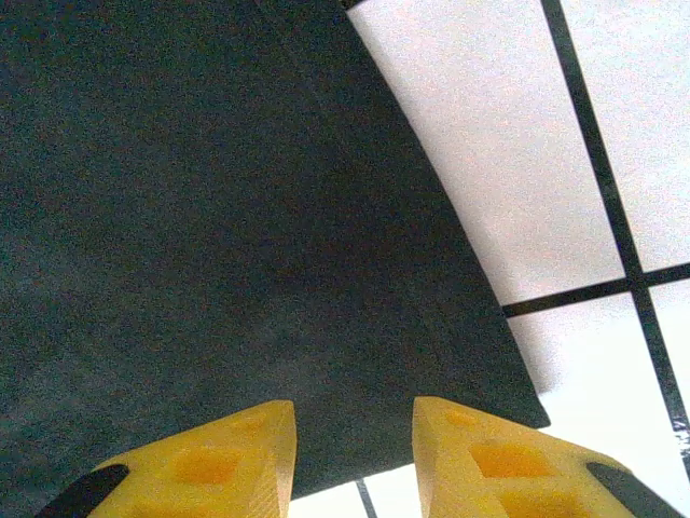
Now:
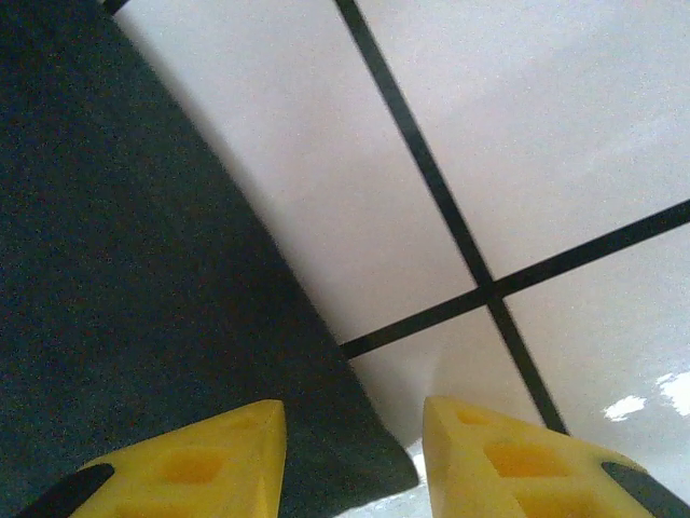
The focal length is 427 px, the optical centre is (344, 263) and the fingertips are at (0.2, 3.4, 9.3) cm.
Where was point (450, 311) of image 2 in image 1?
[597, 292]
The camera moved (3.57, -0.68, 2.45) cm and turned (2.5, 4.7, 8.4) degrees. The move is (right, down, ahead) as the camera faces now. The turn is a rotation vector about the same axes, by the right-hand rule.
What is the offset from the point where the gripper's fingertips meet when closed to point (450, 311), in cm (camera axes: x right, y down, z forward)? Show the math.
In image 1: (597, 292)
Lens distortion: small
Without the rotation = (597, 292) rotated by (-2.5, -4.7, -8.4) degrees = (555, 276)
Parallax in x = 555 - 450 = 105 px
Pixels from centre = 555 - 344 = 211 px
Depth = (focal length × move right - pixels from centre × move ahead) / parallax = (427 × 3.57 - 211 × 2.45) / 105 = (1524.39 - 516.95) / 105 = 1007.44 / 105 = 9.6 cm
Right of the camera = (x - centre x) × depth / focal length = (450 - 344) × 9.6 / 427 = 2.4 cm
Down from the camera = (y - centre y) × depth / focal length = (311 - 263) × 9.6 / 427 = 1.1 cm
Offset = (right, down, depth) - fingertips = (2.4, 1.1, 9.6) - (0.2, 3.4, 9.3) = (2.2, -2.3, 0.3) cm
Would closing now pinch that exact spot? no
